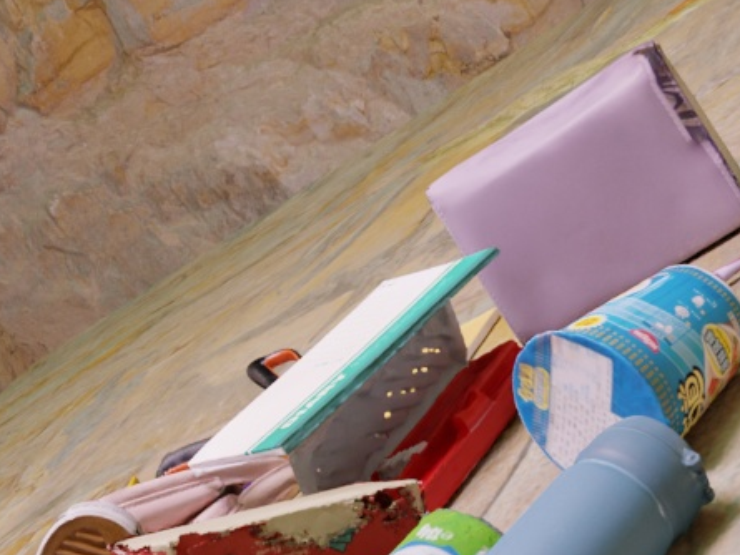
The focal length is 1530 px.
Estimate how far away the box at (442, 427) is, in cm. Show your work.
Edges: (495, 310), (384, 481)
True size: about 13.6 cm
Apparent size = sqrt((495 - 384)^2 + (481 - 310)^2) = 204 px
Depth = focal length * true size / apparent size = 1530 * 13.6 / 204 = 102.0 cm
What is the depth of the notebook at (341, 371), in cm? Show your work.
Edges: (188, 463), (495, 252)
True size: about 24.6 cm
Apparent size = sqrt((495 - 188)^2 + (463 - 252)^2) = 373 px
Depth = focal length * true size / apparent size = 1530 * 24.6 / 373 = 100.9 cm
